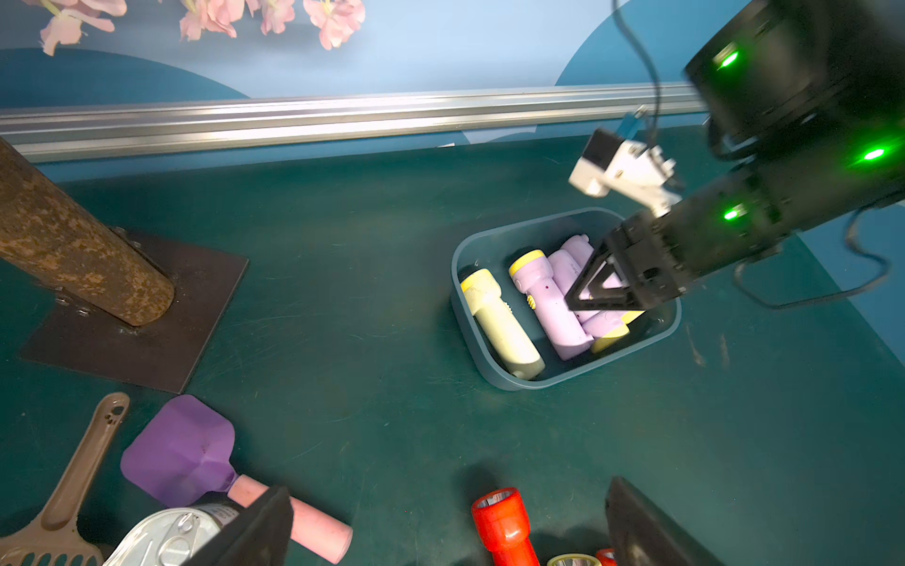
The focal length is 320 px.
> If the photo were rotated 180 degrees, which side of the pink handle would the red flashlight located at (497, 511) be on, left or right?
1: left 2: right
1
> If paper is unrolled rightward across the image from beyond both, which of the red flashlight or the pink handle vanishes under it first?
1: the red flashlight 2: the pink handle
2
